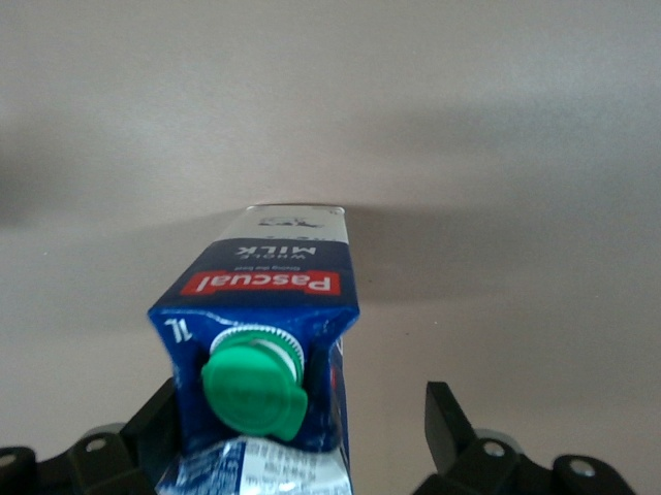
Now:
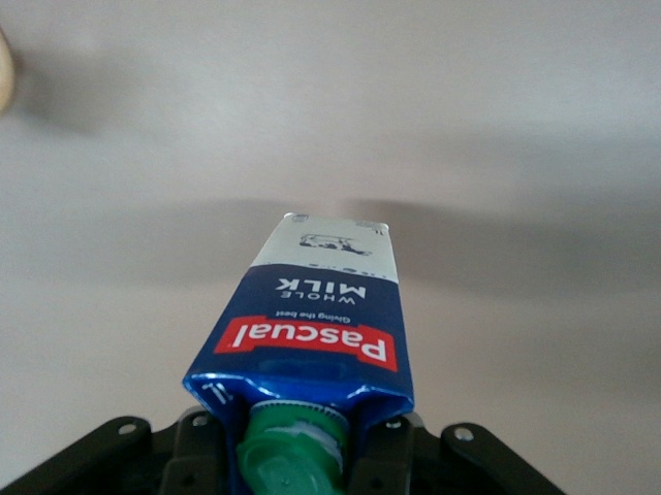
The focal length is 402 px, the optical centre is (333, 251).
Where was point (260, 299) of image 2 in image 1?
moved
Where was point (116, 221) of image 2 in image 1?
[72, 329]
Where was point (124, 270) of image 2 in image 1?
[91, 387]
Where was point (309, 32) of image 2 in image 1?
[293, 67]
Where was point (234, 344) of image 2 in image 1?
moved
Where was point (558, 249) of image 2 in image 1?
[628, 292]
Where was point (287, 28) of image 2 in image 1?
[264, 65]
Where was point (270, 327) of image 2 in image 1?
moved
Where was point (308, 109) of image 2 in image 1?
[303, 164]
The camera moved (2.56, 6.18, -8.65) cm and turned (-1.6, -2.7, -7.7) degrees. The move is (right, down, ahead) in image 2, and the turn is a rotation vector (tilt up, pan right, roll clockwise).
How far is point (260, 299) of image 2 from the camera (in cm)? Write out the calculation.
In image 1: it moved, so can't triangulate
Depth ≈ 15.1 cm
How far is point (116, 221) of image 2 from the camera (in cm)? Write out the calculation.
In image 1: (72, 329)
Lens distortion: small
Without the rotation = (72, 329) rotated by (1.6, 2.7, 7.7) degrees = (92, 282)
Parallax in y = 282 - 221 = 61 px
Pixels from centre = 282 - 251 = 31 px
Depth = (focal length * move down - pixels from centre * move ahead) / parallax = (402 * 6.18 - 31 * (-8.65)) / 61 = (2484.36 - (-268.15)) / 61 = 2752.51 / 61 = 45.1 cm
